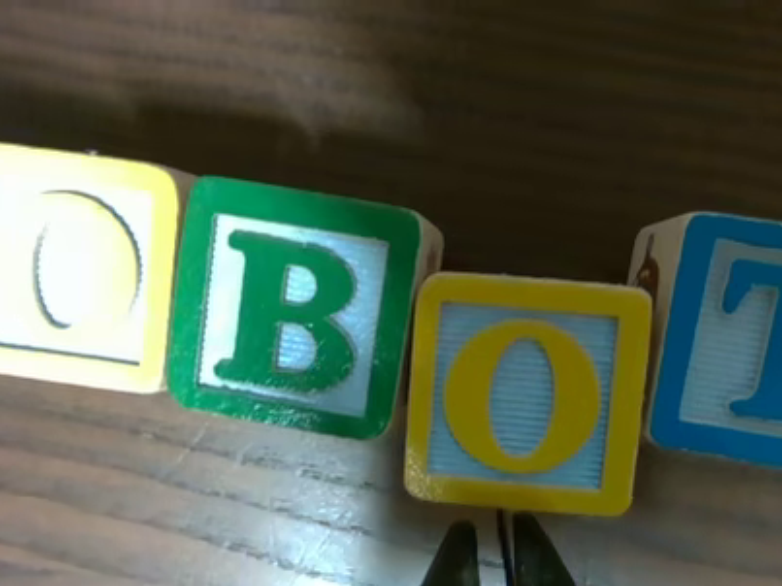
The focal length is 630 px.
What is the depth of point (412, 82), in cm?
10.5
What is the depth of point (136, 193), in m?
0.08
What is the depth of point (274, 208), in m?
0.08
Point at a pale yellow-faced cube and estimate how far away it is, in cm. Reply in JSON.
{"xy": [65, 216], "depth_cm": 8.0}
